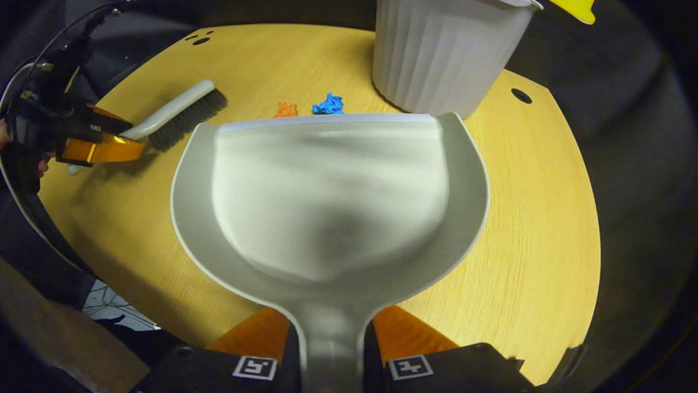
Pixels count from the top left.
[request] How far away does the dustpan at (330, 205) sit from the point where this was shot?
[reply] Depth: 17 centimetres.
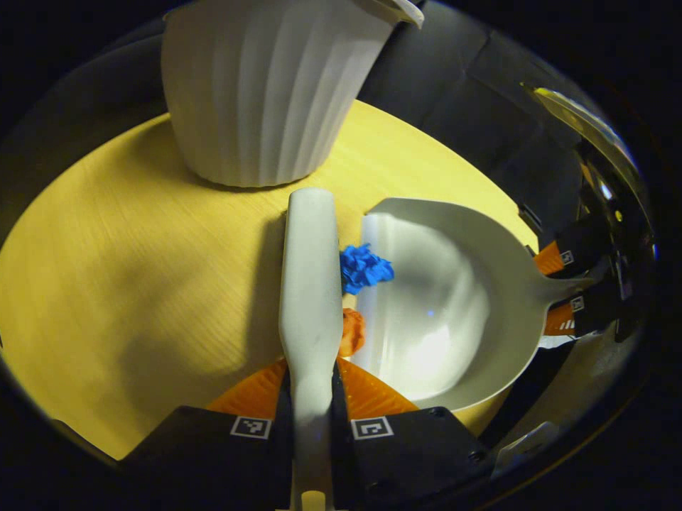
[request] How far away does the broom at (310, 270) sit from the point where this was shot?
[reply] Depth: 14 centimetres.
